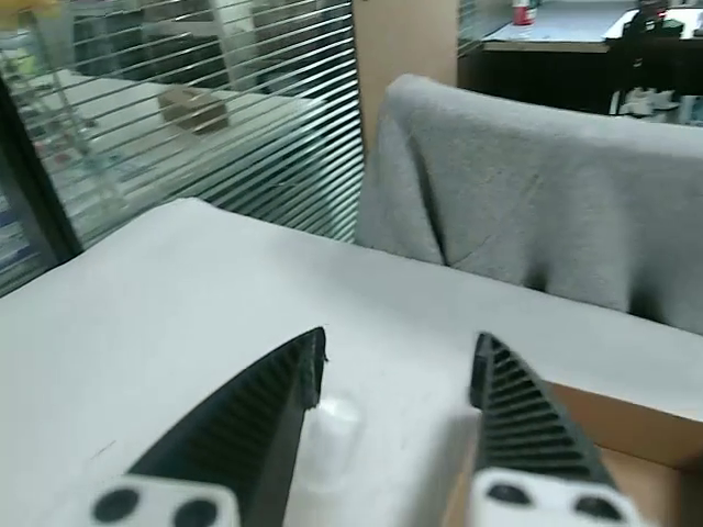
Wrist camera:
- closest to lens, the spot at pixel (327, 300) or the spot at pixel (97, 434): the spot at pixel (97, 434)
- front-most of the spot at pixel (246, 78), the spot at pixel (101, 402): the spot at pixel (101, 402)
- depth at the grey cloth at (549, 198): 44.3 centimeters
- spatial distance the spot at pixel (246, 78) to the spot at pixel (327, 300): 48.6 centimeters
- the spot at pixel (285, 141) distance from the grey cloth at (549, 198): 60.8 centimeters
